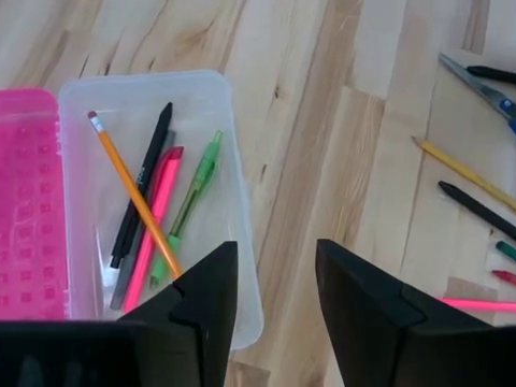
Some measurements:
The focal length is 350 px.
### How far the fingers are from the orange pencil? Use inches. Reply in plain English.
7.9 inches, roughly.

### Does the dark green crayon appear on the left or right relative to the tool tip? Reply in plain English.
Right!

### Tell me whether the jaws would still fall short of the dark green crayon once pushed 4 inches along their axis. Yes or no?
yes

